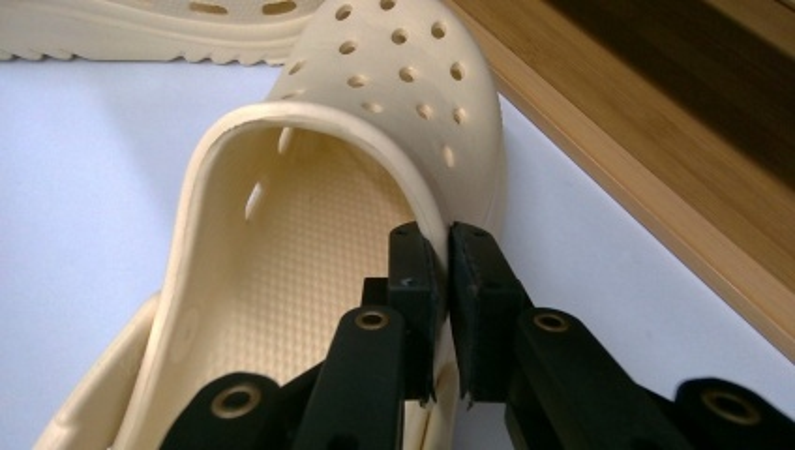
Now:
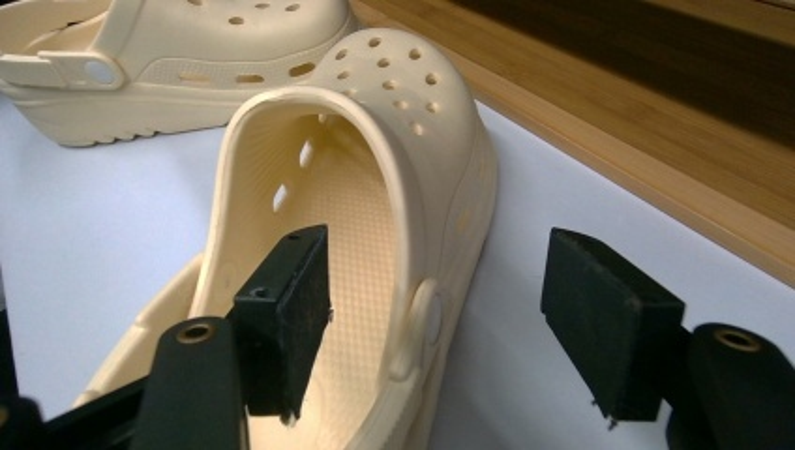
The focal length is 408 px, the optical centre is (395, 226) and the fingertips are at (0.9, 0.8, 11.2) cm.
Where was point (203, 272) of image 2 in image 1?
[156, 331]
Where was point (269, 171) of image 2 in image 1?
[243, 175]
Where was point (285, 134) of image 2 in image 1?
[270, 130]
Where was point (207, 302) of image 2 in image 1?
[160, 371]
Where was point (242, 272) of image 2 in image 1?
[206, 316]
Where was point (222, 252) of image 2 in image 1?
[183, 303]
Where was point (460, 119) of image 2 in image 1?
[488, 133]
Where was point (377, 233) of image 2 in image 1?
[370, 255]
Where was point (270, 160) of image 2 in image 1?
[247, 162]
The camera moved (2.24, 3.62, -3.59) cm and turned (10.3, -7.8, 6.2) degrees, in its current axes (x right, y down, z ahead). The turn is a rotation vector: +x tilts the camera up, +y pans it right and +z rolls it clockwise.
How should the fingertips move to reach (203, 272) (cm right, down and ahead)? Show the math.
Match in image 1: (156, 331)
Lens distortion: small
With the camera's turn undone = (156, 331) rotated by (-10.3, 7.8, -6.2) degrees = (229, 427)
Disparity in y = 427 - 272 = 155 px
Pixels from centre = 427 - 226 = 201 px
Depth = (focal length * move down - pixels from centre * move ahead) / disparity = (408 * 3.62 - 201 * (-3.59)) / 155 = (1476.96 - (-721.59)) / 155 = 2198.55 / 155 = 14.2 cm
Right of the camera = (x - centre x) * depth / focal length = (203 - 395) * 14.2 / 408 = -6.7 cm
Down from the camera = (y - centre y) * depth / focal length = (272 - 226) * 14.2 / 408 = 1.6 cm
From the fingertips = (right, down, depth) - fingertips = (-6.7, 1.6, 14.2) - (0.9, 0.8, 11.2) = (-7.6, 0.8, 3.0) cm
Between the fingers? no
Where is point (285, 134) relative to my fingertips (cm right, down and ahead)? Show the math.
Match in image 1: (270, 130)
Lens distortion: small
With the camera's turn undone = (270, 130) rotated by (-10.3, 7.8, -6.2) degrees = (326, 217)
Disparity in y = 217 - 134 = 83 px
Pixels from centre = 217 - 226 = -9 px
Depth = (focal length * move down - pixels from centre * move ahead) / disparity = (408 * 3.62 - (-9) * (-3.59)) / 83 = (1476.96 - 32.31) / 83 = 1444.65 / 83 = 17.4 cm
Right of the camera = (x - centre x) * depth / focal length = (285 - 395) * 17.4 / 408 = -4.7 cm
Down from the camera = (y - centre y) * depth / focal length = (134 - 226) * 17.4 / 408 = -3.9 cm
From the fingertips = (right, down, depth) - fingertips = (-4.7, -3.9, 17.4) - (0.9, 0.8, 11.2) = (-5.6, -4.7, 6.2) cm
Between the fingers? no
